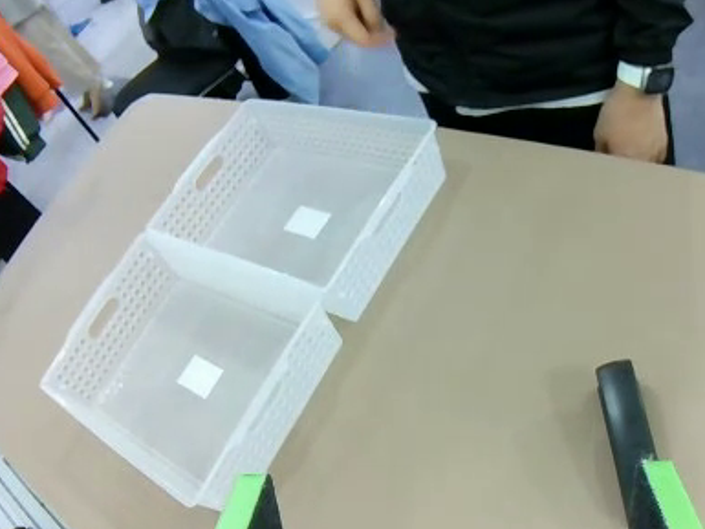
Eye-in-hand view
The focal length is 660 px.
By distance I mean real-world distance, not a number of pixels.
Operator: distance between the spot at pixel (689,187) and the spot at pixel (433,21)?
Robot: Approx. 34 cm
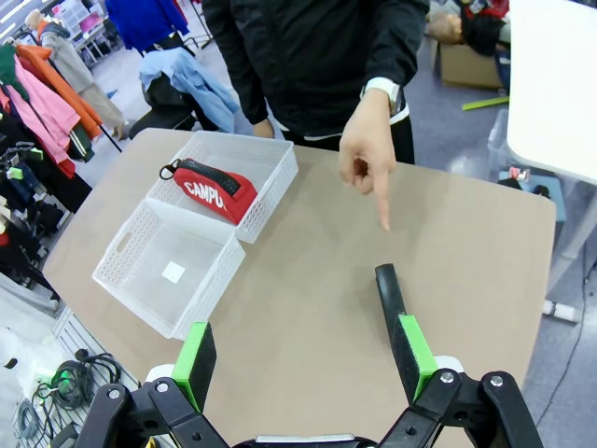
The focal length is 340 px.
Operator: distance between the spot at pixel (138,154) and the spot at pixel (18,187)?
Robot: Approx. 112 cm
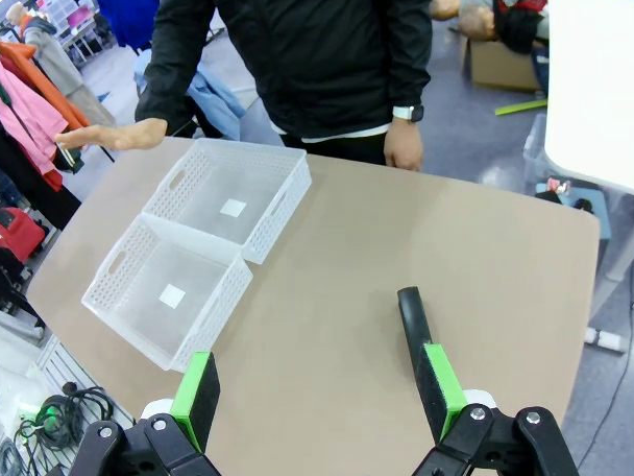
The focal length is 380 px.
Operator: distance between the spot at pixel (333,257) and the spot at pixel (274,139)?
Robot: Approx. 188 cm
